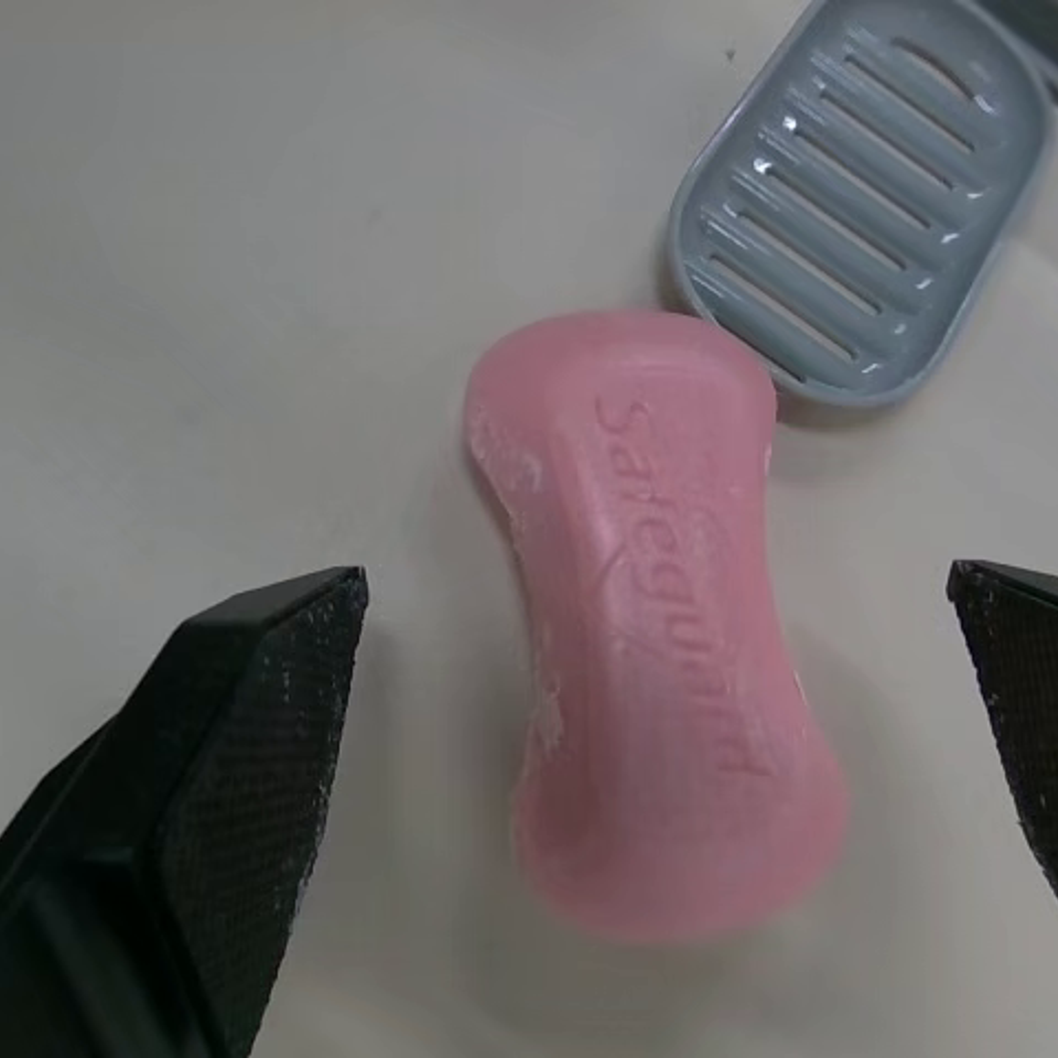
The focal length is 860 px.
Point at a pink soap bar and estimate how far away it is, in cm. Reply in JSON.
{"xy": [682, 794], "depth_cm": 10.6}
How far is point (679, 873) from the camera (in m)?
0.10
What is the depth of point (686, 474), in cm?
11.9
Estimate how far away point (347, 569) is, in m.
0.10
